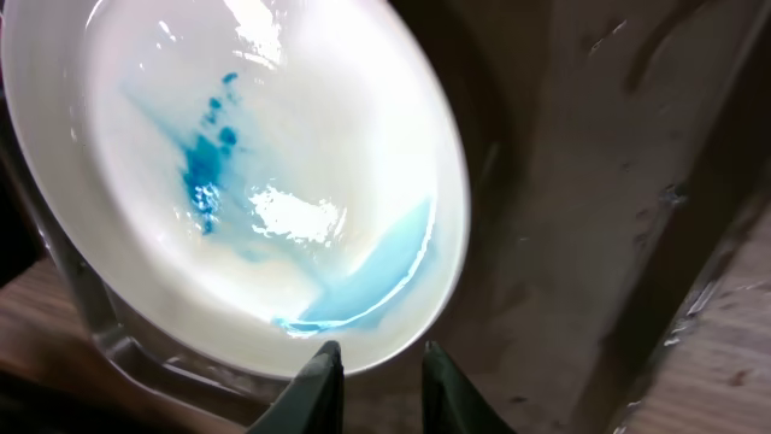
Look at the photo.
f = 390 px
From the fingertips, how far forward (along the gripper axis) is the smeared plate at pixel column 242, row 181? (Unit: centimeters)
About 8.0 cm
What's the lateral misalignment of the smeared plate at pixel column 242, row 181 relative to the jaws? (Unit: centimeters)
5.8 cm to the left
